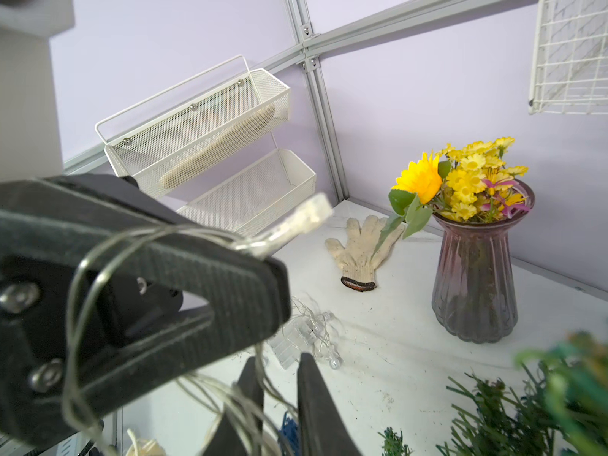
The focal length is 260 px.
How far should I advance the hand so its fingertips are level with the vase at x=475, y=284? Roughly 200 millimeters.
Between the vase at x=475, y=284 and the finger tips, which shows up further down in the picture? The finger tips.
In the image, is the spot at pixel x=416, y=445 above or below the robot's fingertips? Below.
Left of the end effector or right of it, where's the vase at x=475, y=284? Right.
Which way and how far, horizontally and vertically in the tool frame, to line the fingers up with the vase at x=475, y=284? Right: 254 millimeters / down: 125 millimeters.
